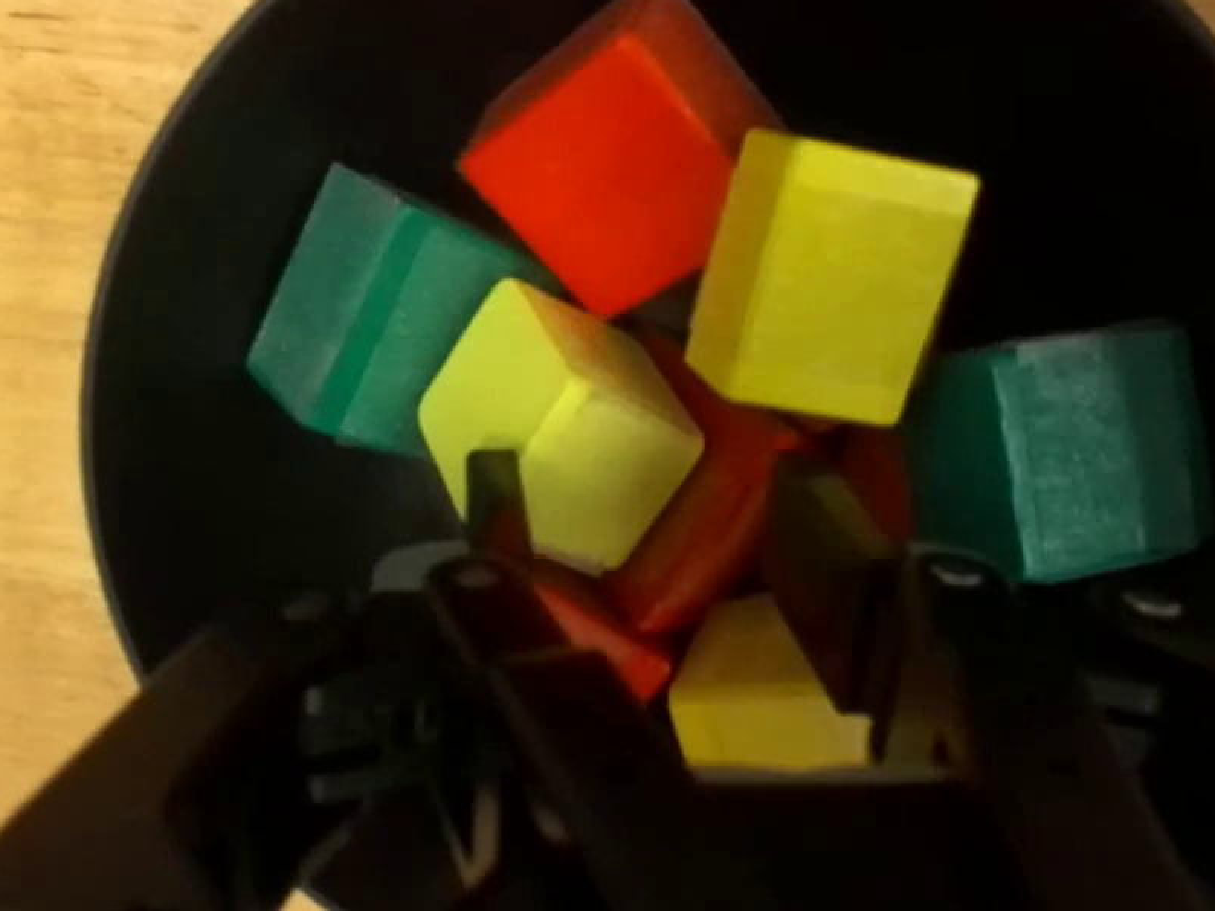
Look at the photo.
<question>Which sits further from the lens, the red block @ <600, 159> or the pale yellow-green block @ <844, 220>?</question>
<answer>the red block</answer>
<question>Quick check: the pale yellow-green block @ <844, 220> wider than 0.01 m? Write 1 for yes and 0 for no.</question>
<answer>1</answer>
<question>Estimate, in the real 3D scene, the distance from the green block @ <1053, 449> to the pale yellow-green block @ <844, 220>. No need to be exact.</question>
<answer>0.05 m</answer>
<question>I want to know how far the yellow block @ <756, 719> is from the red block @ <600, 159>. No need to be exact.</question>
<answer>0.09 m</answer>
